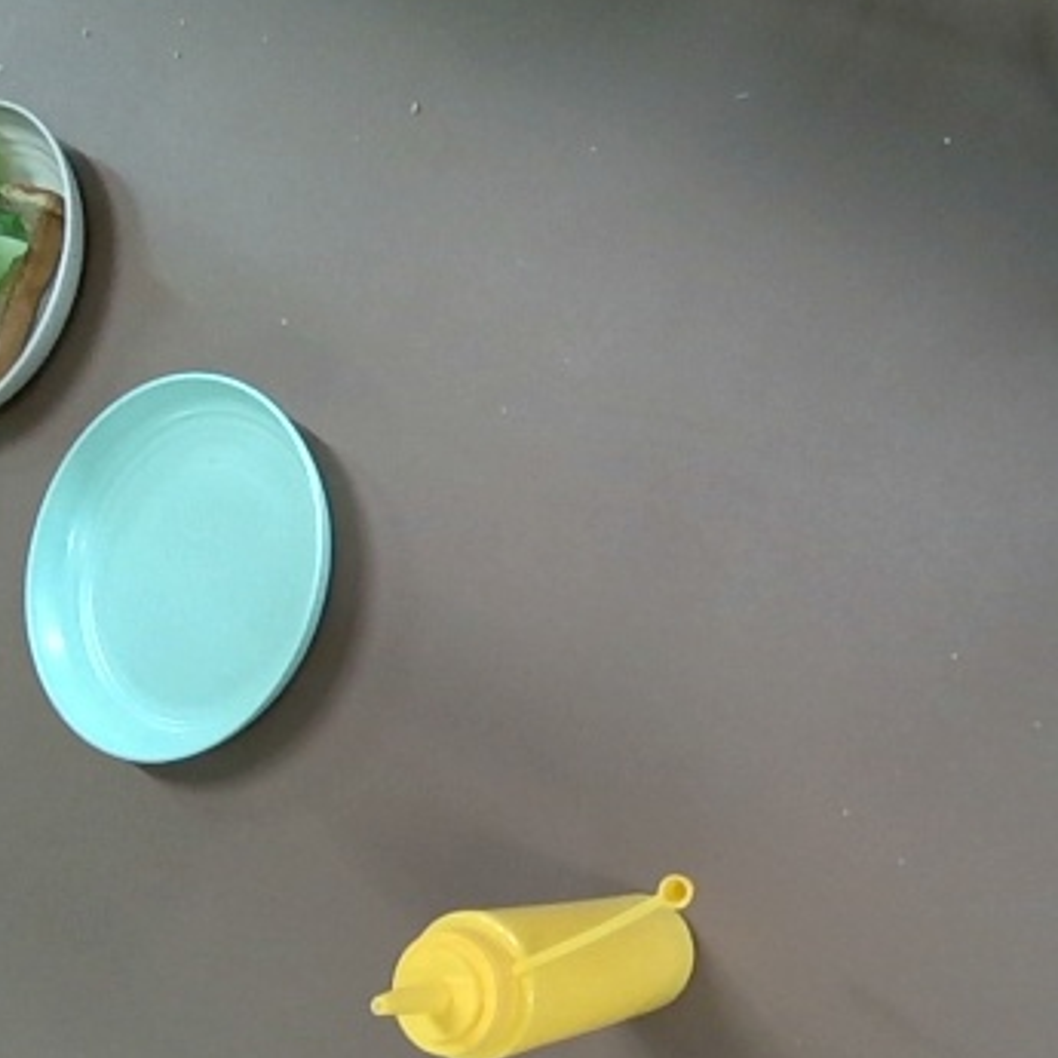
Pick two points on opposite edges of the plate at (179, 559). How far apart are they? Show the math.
Physical span ≈ 19.7 cm
Edge pixels: (177, 375), (177, 759)
Apparent span = 759 - 375 = 384 px
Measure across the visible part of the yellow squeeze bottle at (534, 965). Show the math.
Physical span ≈ 4.4 cm
Edge pixels: (525, 910), (548, 1043)
Apparent span = √((548 - 525)² + (1043 - 910)²) = 135 px
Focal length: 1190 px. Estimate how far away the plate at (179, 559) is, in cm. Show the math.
Depth = focal length × physical span / apparent span = 1190 × 19.7 / 384 = 61.0 cm
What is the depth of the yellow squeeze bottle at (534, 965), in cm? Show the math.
Depth = focal length × physical span / apparent span = 1190 × 4.4 / 135 = 38.8 cm
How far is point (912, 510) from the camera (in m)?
0.47
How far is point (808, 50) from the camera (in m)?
0.51
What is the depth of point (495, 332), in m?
0.56
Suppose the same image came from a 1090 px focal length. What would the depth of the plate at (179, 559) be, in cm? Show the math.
Depth = focal length × physical span / apparent span = 1090 × 19.7 / 384 = 55.9 cm
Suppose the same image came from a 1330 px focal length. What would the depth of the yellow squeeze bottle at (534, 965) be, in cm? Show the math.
Depth = focal length × physical span / apparent span = 1330 × 4.4 / 135 = 43.3 cm
